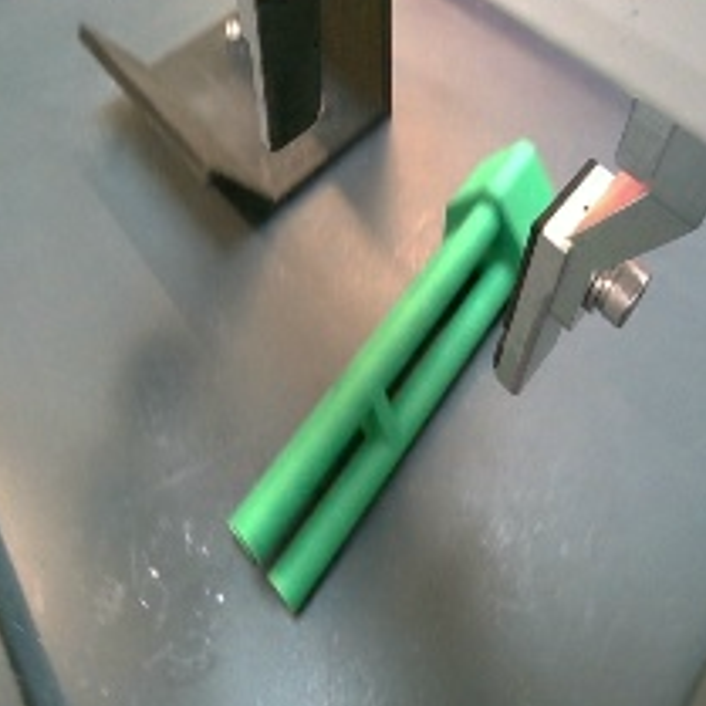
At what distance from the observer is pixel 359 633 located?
16.5 centimetres

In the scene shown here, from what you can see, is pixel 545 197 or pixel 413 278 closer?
pixel 545 197

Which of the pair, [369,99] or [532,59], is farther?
[532,59]

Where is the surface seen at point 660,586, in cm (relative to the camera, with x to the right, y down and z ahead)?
(9.7, 5.5, 16.6)

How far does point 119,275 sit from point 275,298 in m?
0.073

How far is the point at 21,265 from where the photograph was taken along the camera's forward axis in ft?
0.798

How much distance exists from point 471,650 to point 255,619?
0.067 meters

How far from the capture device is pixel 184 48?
30.1 cm

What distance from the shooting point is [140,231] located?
249 millimetres

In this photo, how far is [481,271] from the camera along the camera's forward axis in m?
0.210

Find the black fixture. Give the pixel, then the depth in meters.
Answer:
(339, 35), 0.266 meters

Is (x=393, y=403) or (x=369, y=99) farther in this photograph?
(x=369, y=99)

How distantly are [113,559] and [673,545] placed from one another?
185mm

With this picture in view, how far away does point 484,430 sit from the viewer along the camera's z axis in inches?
7.59

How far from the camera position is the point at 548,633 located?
0.531ft

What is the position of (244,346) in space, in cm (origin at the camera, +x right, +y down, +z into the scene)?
(-4.4, -0.2, 21.6)

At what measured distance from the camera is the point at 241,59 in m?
0.293

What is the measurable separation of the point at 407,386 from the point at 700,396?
4.33 inches
